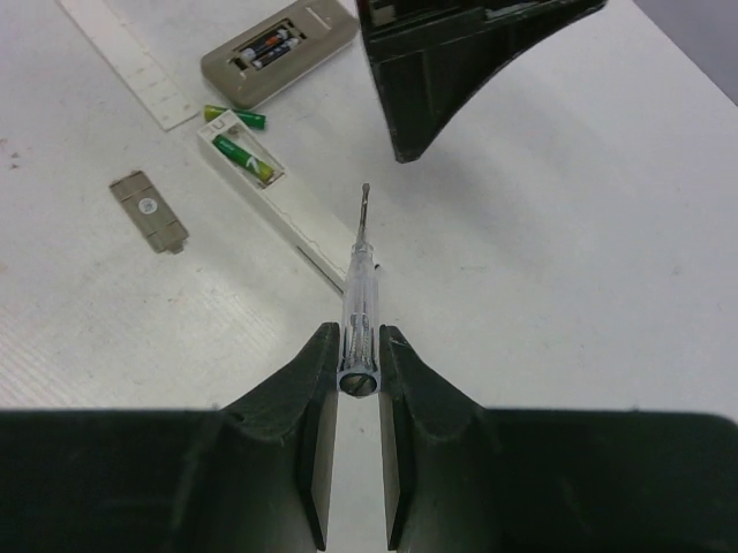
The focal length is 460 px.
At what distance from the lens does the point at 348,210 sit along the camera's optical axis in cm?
33.8

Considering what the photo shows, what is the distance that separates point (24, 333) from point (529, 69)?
1.492ft

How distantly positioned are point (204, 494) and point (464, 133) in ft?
1.288

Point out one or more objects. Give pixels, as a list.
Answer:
- clear-handled screwdriver [360,271]

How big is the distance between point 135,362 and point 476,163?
11.69 inches

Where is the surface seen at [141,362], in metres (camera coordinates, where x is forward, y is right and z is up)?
(0.272, -0.136, -0.053)

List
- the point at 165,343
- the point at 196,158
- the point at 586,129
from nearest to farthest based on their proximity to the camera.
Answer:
the point at 165,343 → the point at 196,158 → the point at 586,129

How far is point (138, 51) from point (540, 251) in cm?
34.4

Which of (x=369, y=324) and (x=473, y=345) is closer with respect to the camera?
(x=369, y=324)

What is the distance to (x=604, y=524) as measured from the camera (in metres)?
0.029

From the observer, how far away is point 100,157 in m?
0.297

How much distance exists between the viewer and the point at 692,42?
53.3 cm

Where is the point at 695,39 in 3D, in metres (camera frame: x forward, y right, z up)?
(0.531, 0.389, 0.278)

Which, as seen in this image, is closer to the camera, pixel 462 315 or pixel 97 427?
pixel 97 427

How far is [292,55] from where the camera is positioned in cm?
33.6

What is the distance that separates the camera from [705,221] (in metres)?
0.442

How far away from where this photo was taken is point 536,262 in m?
0.374

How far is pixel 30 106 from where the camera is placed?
293 millimetres
